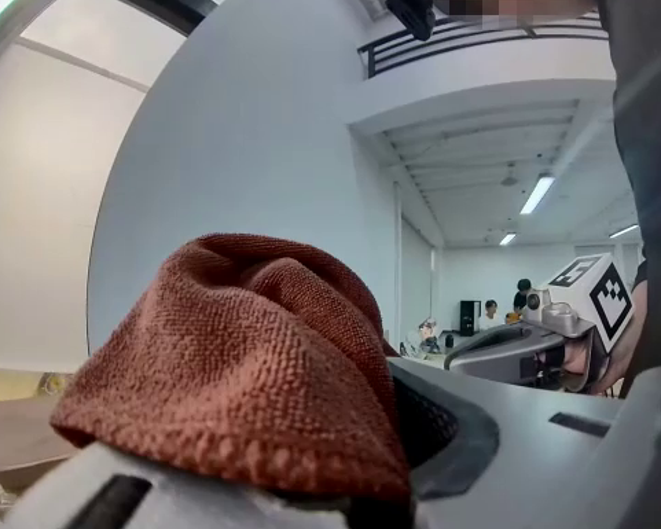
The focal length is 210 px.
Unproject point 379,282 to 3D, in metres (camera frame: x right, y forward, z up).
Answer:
(0.419, 1.725, -0.154)

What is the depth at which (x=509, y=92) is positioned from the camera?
27.56 inches

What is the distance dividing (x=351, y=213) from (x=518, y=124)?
149.0 cm

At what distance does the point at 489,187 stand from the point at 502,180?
0.177m

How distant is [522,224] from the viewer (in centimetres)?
246.4

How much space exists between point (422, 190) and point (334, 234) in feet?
5.241

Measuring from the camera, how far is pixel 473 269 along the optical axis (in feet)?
10.739

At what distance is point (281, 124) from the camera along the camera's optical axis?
879 millimetres

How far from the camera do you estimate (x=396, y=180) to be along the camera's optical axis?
74.98 inches

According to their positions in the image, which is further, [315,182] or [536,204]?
[536,204]

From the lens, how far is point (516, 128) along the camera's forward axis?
1042mm

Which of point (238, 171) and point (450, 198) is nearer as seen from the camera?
point (238, 171)

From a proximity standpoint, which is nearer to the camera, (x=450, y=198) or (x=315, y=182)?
(x=315, y=182)

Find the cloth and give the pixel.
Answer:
(245, 352)

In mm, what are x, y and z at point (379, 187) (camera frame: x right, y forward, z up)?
(420, 1693, 670)

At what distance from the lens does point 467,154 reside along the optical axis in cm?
148.2

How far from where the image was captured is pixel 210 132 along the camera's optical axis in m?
0.632

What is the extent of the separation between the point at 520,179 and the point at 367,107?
1814 millimetres
